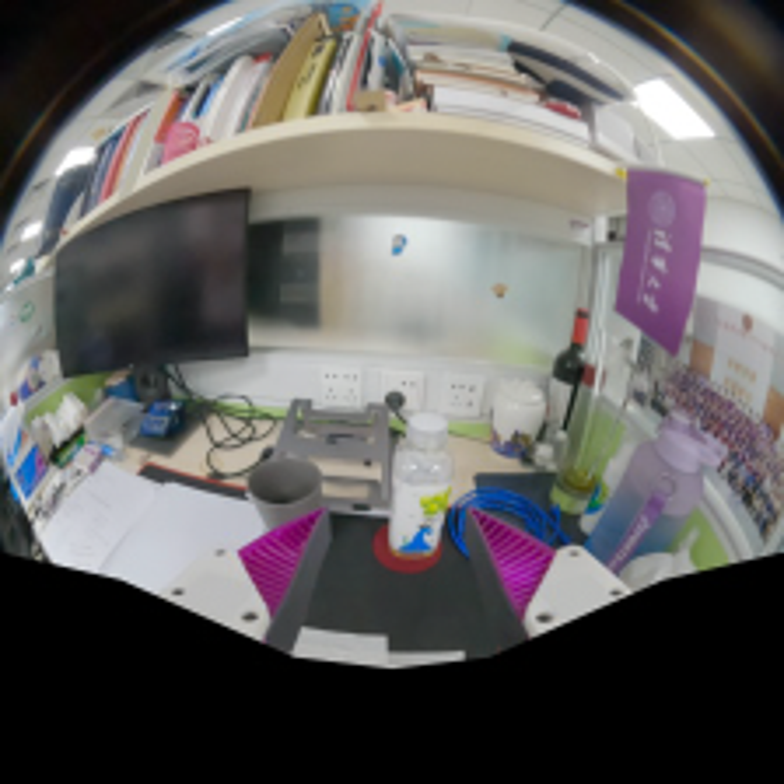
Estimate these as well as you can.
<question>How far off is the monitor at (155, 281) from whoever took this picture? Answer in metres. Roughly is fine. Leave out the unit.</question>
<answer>0.42</answer>
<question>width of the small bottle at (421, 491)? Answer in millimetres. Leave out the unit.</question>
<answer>52</answer>
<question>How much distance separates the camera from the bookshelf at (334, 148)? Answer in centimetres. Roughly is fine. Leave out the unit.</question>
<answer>29</answer>
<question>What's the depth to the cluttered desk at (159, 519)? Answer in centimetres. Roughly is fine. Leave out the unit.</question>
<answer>32</answer>
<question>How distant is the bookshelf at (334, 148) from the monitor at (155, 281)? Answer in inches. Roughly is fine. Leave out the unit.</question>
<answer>16</answer>
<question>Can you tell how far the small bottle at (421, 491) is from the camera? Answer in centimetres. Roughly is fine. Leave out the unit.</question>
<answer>27</answer>
